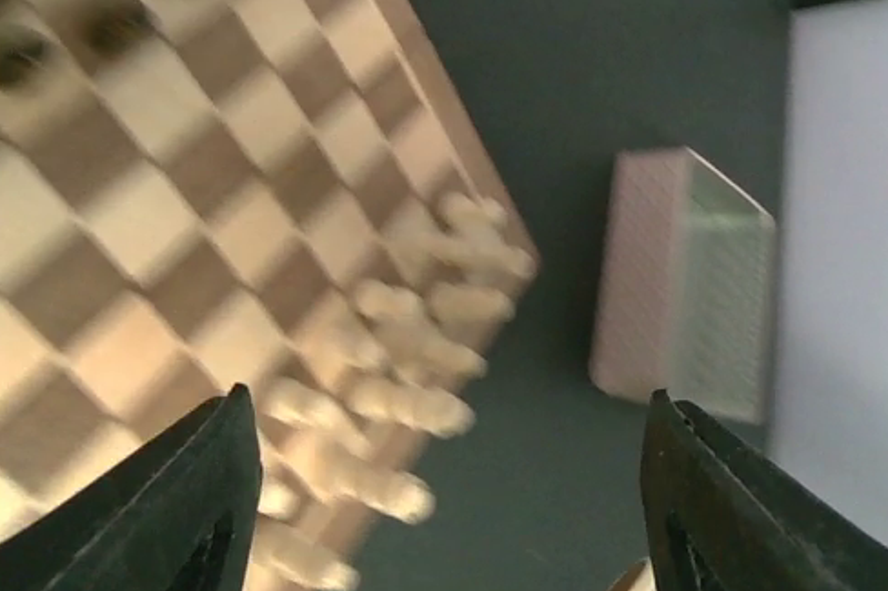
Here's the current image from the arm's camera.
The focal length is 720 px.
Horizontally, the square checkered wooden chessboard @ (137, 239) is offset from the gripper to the left.
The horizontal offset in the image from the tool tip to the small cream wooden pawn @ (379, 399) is thirty-one millimetres to the left.
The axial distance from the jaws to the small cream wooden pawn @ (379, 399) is one hundred fifty millimetres.
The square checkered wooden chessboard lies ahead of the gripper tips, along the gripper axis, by one hundred thirty millimetres.
